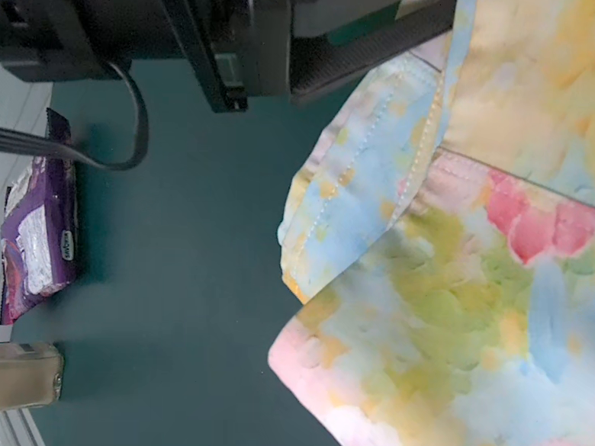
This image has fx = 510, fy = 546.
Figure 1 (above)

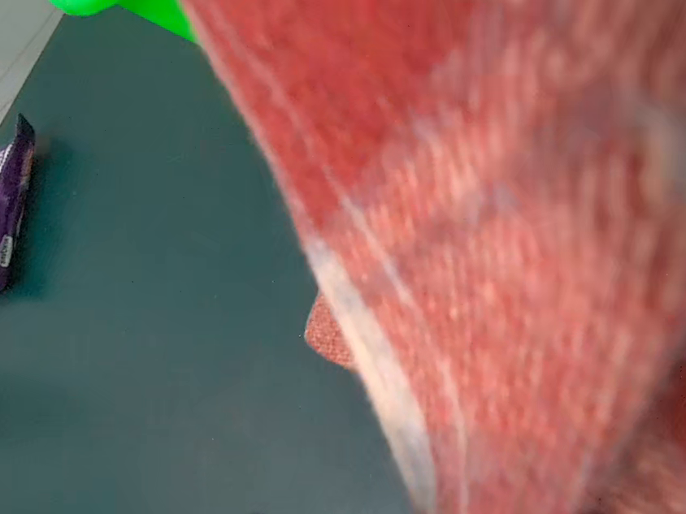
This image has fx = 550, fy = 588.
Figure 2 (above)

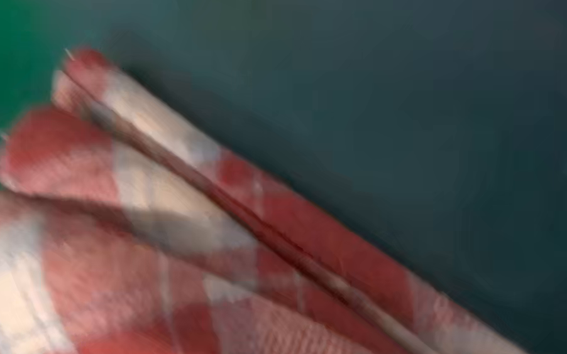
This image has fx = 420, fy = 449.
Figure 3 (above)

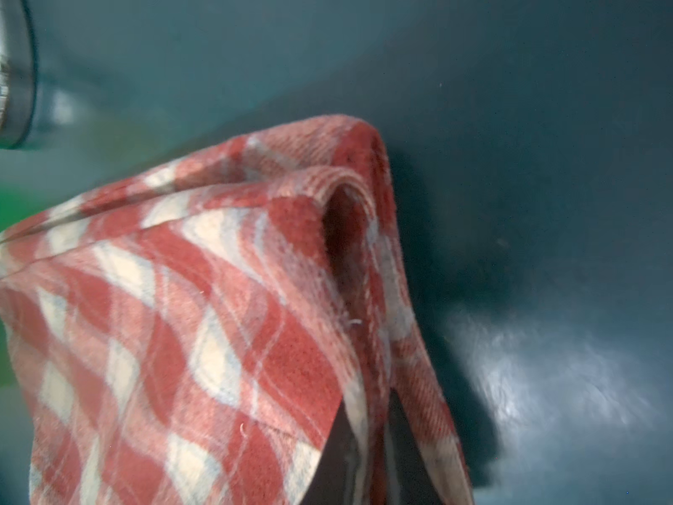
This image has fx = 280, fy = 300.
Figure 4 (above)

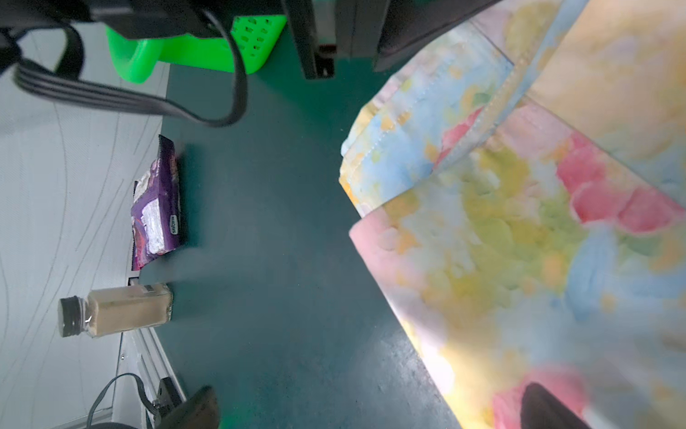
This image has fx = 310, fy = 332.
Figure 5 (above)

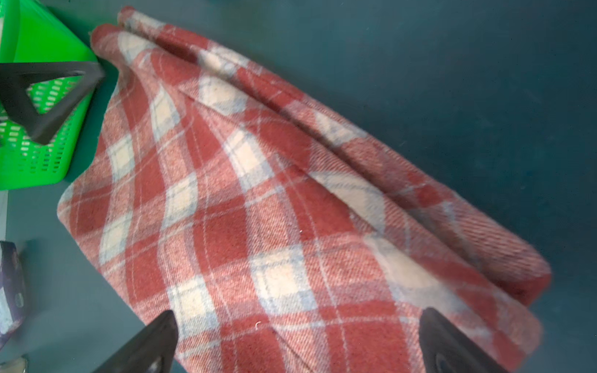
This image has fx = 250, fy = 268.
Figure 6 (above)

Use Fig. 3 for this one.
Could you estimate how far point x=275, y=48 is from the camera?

147 mm

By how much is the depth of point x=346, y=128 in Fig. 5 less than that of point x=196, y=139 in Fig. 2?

166 mm

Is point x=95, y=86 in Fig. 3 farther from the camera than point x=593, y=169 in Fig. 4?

yes

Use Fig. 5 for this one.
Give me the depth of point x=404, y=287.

135 mm

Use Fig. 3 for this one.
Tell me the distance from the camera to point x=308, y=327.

107 mm

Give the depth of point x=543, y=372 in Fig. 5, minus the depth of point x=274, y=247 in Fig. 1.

-168 mm

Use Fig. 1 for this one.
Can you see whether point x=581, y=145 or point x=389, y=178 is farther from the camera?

point x=389, y=178

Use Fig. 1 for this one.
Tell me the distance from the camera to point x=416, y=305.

180 mm

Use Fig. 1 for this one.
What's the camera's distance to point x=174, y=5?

140 mm

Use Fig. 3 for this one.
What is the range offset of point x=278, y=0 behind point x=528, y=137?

29 mm

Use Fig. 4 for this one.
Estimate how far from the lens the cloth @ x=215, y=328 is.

144 mm

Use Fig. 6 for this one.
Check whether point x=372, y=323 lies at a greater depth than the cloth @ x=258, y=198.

no

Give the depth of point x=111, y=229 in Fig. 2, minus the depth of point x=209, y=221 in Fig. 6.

201 mm

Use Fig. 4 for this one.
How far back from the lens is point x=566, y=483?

112 mm

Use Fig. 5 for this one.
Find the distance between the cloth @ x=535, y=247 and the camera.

121 mm

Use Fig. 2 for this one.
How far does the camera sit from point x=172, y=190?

381 mm

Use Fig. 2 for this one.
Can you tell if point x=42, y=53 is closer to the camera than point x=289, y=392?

no

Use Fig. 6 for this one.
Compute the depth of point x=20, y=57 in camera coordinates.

256 mm

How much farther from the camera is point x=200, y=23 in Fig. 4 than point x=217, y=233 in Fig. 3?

43 mm

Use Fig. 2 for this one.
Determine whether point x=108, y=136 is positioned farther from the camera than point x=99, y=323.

yes

